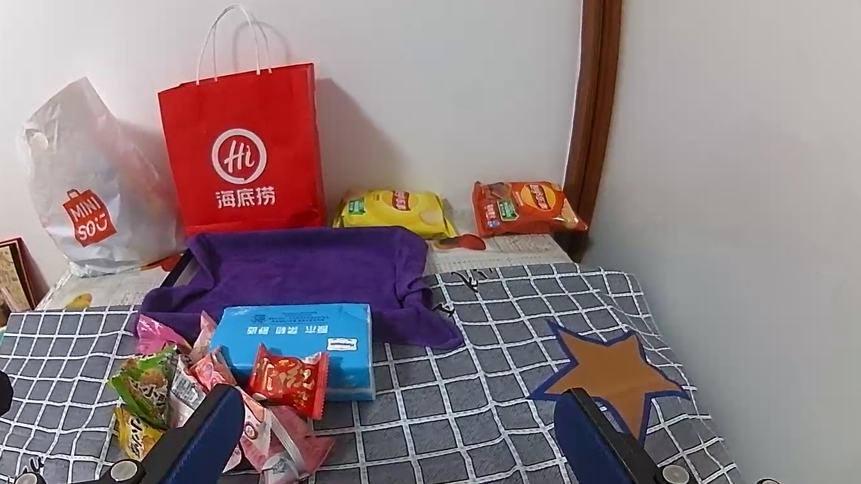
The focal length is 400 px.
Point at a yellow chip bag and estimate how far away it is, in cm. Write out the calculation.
Position in the image: (418, 212)
Edge pixels: (339, 210), (446, 216)
Span in the image = √((446 - 339)² + (216 - 210)²) = 107 px
Real span ≈ 16.9 cm
Depth = focal length · real span / span in the image = 400 · 16.9 / 107 = 63.2 cm
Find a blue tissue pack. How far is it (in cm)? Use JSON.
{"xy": [336, 330], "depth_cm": 35.7}
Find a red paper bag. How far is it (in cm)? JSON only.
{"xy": [243, 145], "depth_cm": 51.0}
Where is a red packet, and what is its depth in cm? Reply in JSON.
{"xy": [296, 382], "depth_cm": 30.2}
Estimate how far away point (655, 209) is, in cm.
51.3
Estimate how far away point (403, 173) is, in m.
0.681
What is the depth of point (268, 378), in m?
0.304
